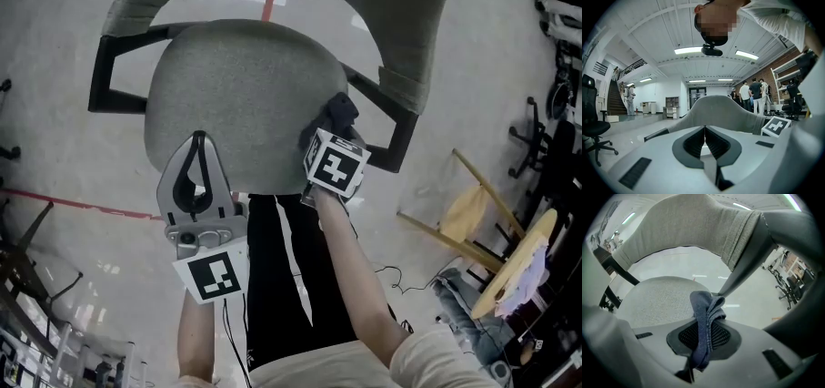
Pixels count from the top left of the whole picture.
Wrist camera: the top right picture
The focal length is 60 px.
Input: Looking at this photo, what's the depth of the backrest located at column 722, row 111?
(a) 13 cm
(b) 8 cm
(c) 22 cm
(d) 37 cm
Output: (d)
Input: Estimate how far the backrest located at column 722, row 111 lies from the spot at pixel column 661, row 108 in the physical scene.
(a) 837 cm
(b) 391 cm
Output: (b)
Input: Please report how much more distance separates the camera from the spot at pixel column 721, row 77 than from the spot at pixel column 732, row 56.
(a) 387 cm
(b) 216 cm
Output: (b)
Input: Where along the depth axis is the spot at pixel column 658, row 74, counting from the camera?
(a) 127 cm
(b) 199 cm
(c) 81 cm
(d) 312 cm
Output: (d)
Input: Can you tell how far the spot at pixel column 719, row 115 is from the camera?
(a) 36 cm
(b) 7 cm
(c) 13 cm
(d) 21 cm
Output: (a)
